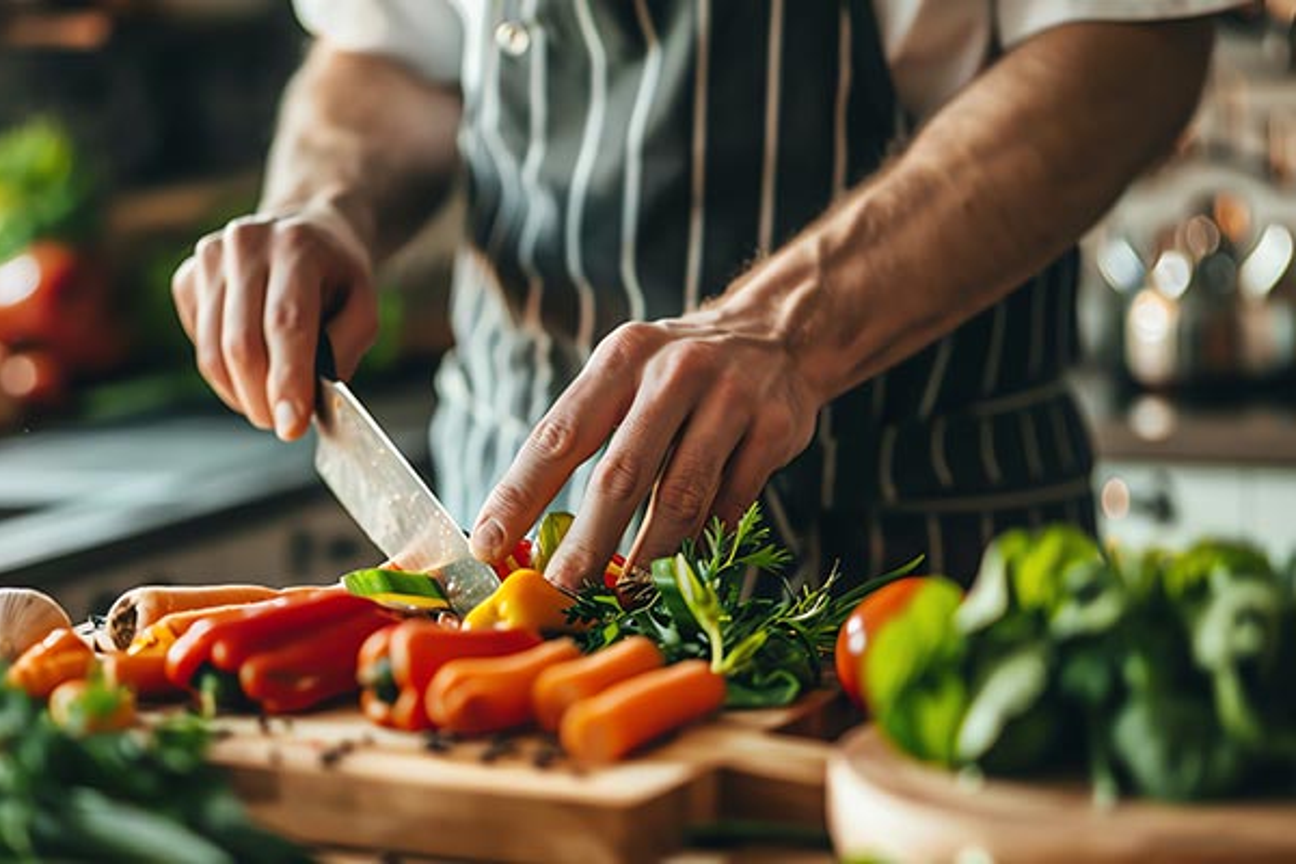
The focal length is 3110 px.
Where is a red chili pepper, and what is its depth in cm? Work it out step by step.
Location: (253, 631)
Edge pixels: (167, 662), (372, 601)
Span in pixels = √((372 - 167)² + (662 - 601)²) = 214 px
True span ≈ 10.1 cm
Distance from the camera = focal length × true span / span in pixels = 3110 × 10.1 / 214 = 146.8 cm
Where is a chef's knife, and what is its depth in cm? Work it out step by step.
Location: (389, 493)
Edge pixels: (316, 353), (474, 605)
Span in pixels = √((474 - 316)² + (605 - 353)²) = 297 px
True span ≈ 16.7 cm
Distance from the camera = focal length × true span / span in pixels = 3110 × 16.7 / 297 = 174.9 cm
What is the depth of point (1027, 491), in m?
2.019
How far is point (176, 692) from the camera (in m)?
1.504
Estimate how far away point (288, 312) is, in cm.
181.7
